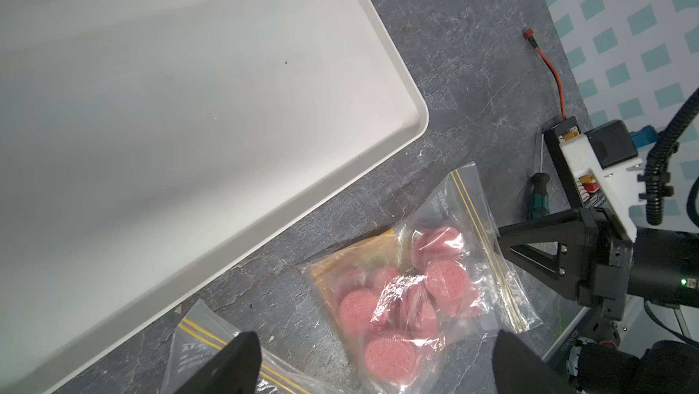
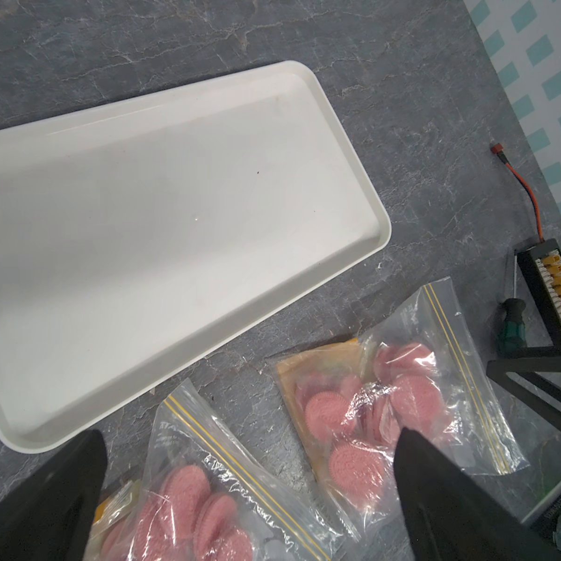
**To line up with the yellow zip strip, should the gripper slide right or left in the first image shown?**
right

